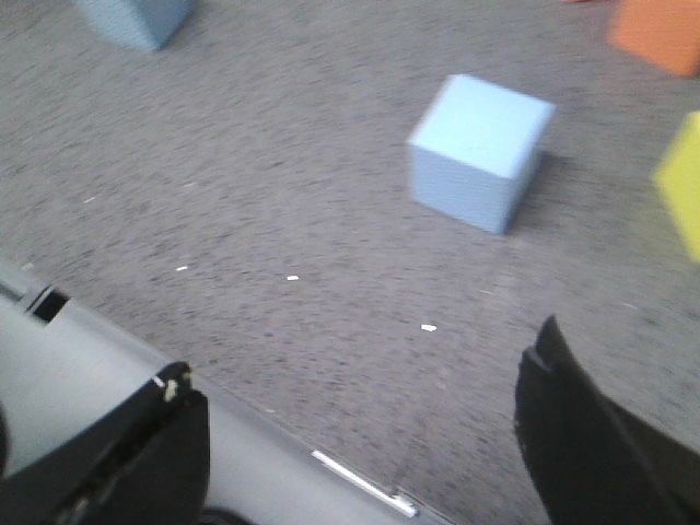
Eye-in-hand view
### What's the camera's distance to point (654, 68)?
38.4 centimetres

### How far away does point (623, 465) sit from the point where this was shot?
7.4 centimetres

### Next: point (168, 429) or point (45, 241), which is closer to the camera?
point (168, 429)

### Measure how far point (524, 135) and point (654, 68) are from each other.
16.2 centimetres

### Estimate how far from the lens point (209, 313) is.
33.0 centimetres

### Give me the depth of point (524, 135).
29.7 centimetres

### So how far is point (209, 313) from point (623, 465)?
28.4 centimetres

